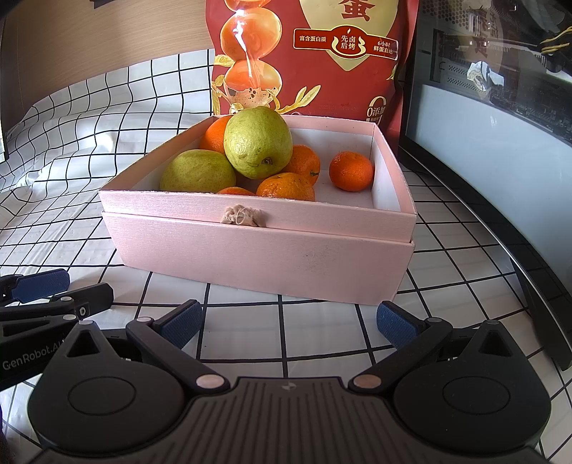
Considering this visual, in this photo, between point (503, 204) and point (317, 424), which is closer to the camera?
point (317, 424)

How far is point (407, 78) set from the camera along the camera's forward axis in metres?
0.274

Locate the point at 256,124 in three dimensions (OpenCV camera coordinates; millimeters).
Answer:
(-25, -89, 189)

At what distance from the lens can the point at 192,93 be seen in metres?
0.352

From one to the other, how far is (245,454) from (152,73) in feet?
1.528

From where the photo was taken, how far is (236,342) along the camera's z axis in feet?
0.456

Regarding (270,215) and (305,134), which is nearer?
(270,215)

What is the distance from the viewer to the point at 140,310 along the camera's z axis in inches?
5.97

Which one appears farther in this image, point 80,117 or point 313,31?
point 80,117

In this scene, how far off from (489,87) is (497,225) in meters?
0.199

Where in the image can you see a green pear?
(197, 171)

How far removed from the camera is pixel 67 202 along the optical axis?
272mm

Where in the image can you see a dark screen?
(501, 107)

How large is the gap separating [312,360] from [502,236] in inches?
7.07

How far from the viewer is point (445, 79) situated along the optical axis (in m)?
0.279

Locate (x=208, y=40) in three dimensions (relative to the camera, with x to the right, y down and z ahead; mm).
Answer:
(-121, -305, 305)

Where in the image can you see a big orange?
(216, 136)

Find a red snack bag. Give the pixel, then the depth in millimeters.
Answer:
(315, 54), 236 millimeters

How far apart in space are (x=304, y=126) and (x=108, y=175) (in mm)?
295

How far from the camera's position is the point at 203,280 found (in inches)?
6.61

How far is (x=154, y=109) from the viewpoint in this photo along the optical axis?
35.0 cm

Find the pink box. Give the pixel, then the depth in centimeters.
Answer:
(265,257), 14.6 centimeters
